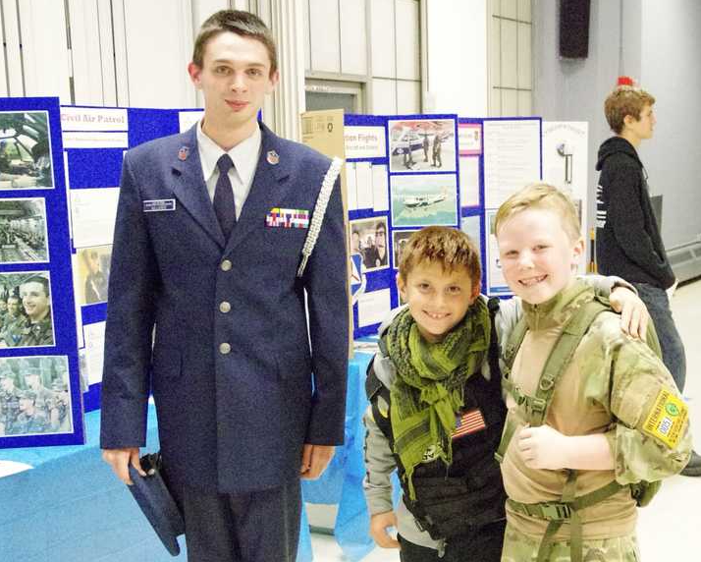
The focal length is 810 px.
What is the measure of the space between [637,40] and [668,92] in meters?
1.31

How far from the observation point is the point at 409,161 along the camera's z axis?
10.6 ft

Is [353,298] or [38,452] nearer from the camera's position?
[38,452]

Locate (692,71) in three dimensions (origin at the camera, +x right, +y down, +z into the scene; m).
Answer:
(4.36, -2.67, 10.38)

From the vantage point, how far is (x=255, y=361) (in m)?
1.57

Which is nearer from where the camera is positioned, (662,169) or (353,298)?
(353,298)

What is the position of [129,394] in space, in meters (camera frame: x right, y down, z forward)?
(-0.43, 0.22, 1.58)

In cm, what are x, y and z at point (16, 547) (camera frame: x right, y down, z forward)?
(-83, 66, 203)

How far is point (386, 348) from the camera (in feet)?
5.32

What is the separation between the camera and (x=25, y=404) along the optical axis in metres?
2.13

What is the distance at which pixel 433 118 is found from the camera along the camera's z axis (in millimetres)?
3214

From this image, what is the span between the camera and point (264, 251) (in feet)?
5.10

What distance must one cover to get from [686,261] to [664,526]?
7.57m

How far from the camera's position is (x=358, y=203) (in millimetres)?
3064

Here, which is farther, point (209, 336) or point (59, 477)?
point (59, 477)

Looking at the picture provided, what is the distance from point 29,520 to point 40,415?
267 mm

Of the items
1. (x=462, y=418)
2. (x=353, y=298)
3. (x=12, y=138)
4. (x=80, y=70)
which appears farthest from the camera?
(x=80, y=70)

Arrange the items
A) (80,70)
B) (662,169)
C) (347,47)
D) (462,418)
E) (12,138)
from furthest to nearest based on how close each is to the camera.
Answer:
(662,169) → (347,47) → (80,70) → (12,138) → (462,418)

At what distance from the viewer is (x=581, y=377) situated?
1.30 m

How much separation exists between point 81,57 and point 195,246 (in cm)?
260

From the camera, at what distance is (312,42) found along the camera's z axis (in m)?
5.63

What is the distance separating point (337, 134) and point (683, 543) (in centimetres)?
196

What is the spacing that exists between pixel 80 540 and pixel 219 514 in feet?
2.42
